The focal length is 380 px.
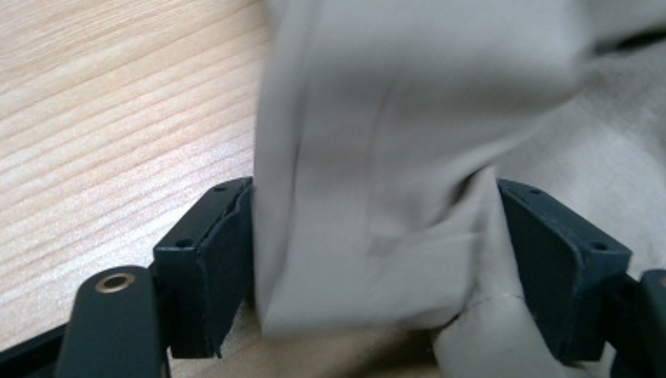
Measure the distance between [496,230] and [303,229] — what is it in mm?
47

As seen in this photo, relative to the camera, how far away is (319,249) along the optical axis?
0.095 m

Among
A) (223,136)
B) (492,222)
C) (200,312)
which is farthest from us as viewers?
(223,136)

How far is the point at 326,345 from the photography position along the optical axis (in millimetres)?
91

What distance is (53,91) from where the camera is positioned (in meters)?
0.132

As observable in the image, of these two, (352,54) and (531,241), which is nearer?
(531,241)

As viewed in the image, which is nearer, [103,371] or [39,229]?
[103,371]

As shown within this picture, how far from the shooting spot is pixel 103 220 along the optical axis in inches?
4.35

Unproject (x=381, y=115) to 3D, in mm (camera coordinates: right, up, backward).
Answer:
(14, 20, -105)

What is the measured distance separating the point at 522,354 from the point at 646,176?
2.50 inches

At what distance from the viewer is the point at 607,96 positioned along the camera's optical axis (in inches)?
4.62

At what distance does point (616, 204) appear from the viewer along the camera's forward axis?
0.096 meters

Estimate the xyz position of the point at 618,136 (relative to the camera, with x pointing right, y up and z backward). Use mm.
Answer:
(83, 15, -108)

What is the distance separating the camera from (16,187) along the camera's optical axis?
0.115 metres

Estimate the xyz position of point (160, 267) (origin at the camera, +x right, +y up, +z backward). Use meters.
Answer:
(-0.029, -0.013, -0.064)

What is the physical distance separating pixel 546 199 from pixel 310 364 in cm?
6.9

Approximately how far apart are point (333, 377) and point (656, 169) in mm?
102

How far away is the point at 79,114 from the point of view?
127 millimetres

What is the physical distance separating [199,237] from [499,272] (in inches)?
2.53

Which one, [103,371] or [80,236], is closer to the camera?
[103,371]

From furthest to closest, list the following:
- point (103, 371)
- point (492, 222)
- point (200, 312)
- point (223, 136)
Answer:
1. point (223, 136)
2. point (492, 222)
3. point (200, 312)
4. point (103, 371)

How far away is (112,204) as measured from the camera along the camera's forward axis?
11.3cm

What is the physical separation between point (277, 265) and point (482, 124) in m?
0.069
